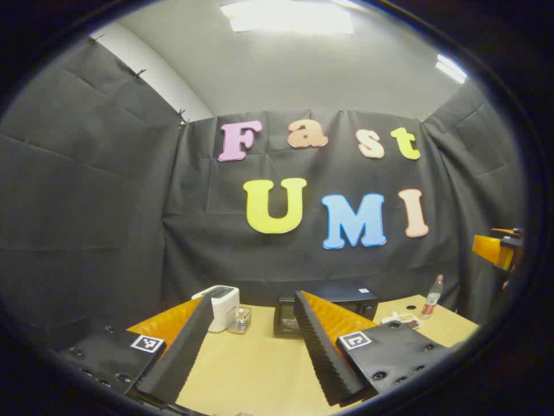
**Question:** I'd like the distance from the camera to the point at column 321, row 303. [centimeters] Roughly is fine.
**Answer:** 13 cm

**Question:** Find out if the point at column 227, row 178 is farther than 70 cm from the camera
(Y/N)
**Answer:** Y

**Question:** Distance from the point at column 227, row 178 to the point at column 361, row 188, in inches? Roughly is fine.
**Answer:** 32 in

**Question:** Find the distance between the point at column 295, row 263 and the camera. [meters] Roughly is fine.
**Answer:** 0.92 m

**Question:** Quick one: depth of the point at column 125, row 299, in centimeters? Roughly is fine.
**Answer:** 56 cm

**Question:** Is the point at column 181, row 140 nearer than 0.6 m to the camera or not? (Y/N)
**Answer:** N

